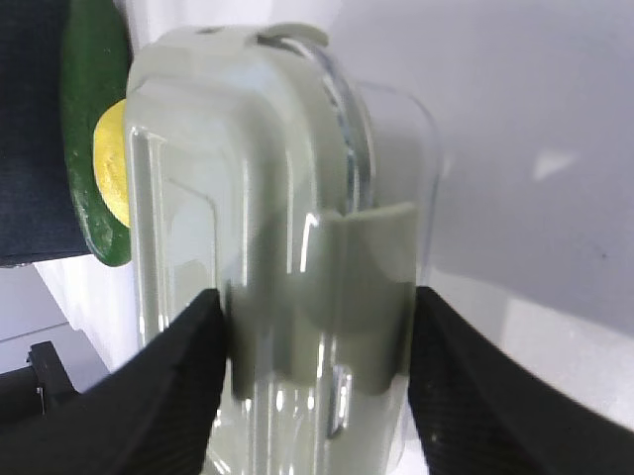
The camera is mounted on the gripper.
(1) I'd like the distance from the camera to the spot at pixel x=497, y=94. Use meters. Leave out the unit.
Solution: 0.119
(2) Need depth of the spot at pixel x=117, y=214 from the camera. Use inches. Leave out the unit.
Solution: 9.6
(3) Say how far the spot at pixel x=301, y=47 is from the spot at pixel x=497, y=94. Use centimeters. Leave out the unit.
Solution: 5.4
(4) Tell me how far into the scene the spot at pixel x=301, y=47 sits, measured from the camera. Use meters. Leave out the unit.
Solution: 0.093
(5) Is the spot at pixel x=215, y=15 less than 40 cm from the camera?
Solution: yes
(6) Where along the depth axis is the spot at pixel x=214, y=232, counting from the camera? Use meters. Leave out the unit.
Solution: 0.112
